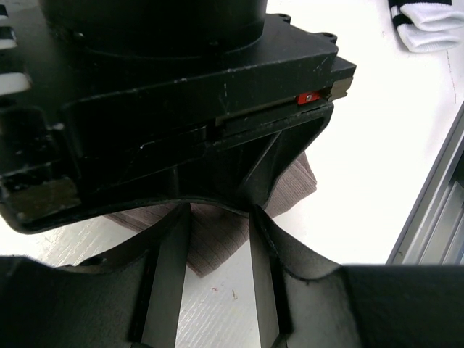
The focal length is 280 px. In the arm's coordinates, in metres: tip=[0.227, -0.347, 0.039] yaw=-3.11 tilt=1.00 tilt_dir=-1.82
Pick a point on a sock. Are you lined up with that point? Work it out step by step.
Sock: at (419, 41)
Spot straight below the gripper: (219, 209)
Gap right in the image ~ 0.184 m
Gap up in the image ~ 0.138 m
Image right, in the arm's axes = (cos(yaw), sin(yaw)) = (cos(-3.11), sin(-3.11)) = (-1.000, -0.032)
Image up, in the arm's axes = (-sin(yaw), cos(yaw)) = (0.032, -1.000)
Move = gap right * image right + gap up * image up = 0.184 * (-1.000, -0.032) + 0.138 * (0.032, -1.000) = (-0.180, -0.144) m
Goal = tip + move = (0.227, -0.347) + (-0.180, -0.144) = (0.047, -0.491) m
Length of the move = sqrt((-0.180)**2 + (-0.144)**2) = 0.231 m
Lined up (within 0.02 m)? 0.231 >= 0.02, so no
